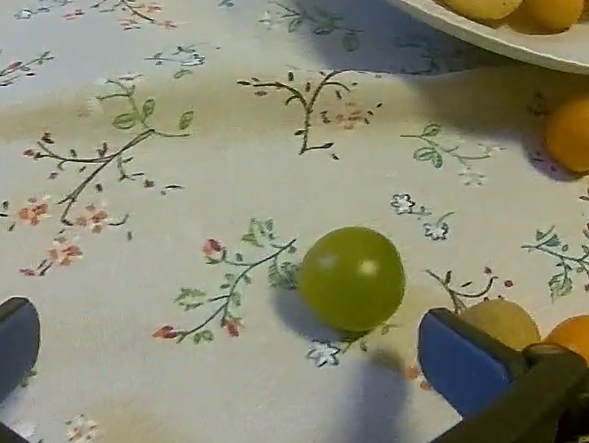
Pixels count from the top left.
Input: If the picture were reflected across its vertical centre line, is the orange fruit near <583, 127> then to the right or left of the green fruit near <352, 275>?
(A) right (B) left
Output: B
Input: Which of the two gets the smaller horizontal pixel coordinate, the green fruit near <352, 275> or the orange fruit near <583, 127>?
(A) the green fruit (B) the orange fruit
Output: A
